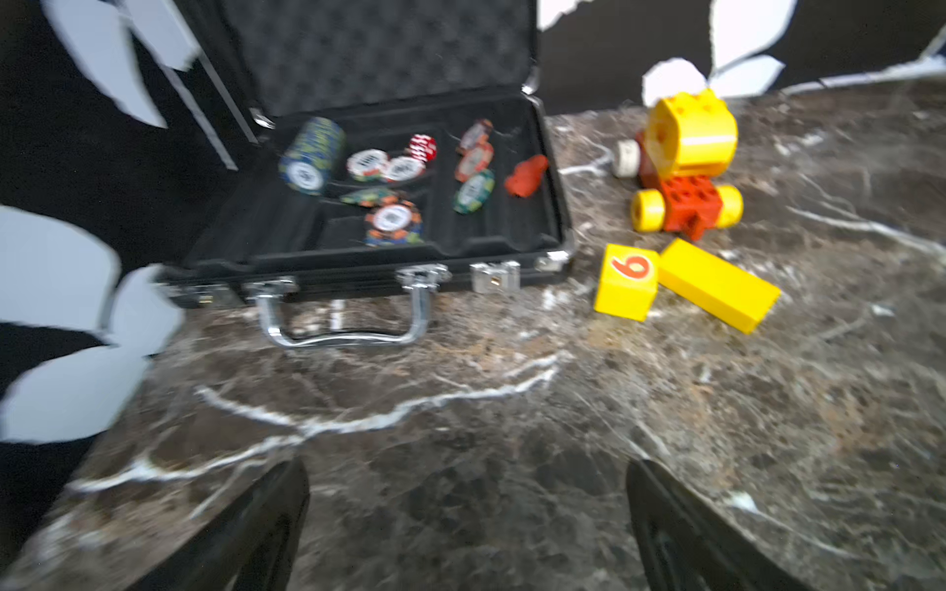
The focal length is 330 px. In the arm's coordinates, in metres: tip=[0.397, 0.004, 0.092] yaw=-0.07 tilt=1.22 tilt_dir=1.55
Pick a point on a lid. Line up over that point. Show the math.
Lid: pixel (326, 54)
Where the gripper would land: (485, 523)
Offset right in the image ≈ -0.130 m
Offset up in the image ≈ 0.339 m
Image right, in the arm's axes = (cos(yaw), sin(yaw)) = (cos(-0.07), sin(-0.07)) = (0.998, -0.070)
Image up, in the arm's axes = (-sin(yaw), cos(yaw)) = (0.070, 0.998)
Move = offset right × image right + offset up × image up = -0.130 × (0.998, -0.070) + 0.339 × (0.070, 0.998) = (-0.106, 0.347) m
Target = tip + move = (0.397, 0.004) + (-0.106, 0.347) = (0.291, 0.351) m
Length of the move = √((-0.106)² + 0.347²) = 0.363 m
Lined up before moving (within 0.02 m)? 0.363 ≥ 0.02, so no
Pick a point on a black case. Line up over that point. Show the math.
Black case: pixel (402, 68)
Where the gripper would land: (485, 523)
Offset right in the image ≈ -0.060 m
Offset up in the image ≈ 0.333 m
Image right, in the arm's axes = (cos(yaw), sin(yaw)) = (cos(-0.07), sin(-0.07)) = (0.998, -0.070)
Image up, in the arm's axes = (-sin(yaw), cos(yaw)) = (0.070, 0.998)
Move = offset right × image right + offset up × image up = -0.060 × (0.998, -0.070) + 0.333 × (0.070, 0.998) = (-0.037, 0.337) m
Target = tip + move = (0.397, 0.004) + (-0.037, 0.337) = (0.360, 0.341) m
Length of the move = √((-0.037)² + 0.337²) = 0.339 m
Lined up before moving (within 0.02 m)? 0.339 ≥ 0.02, so no
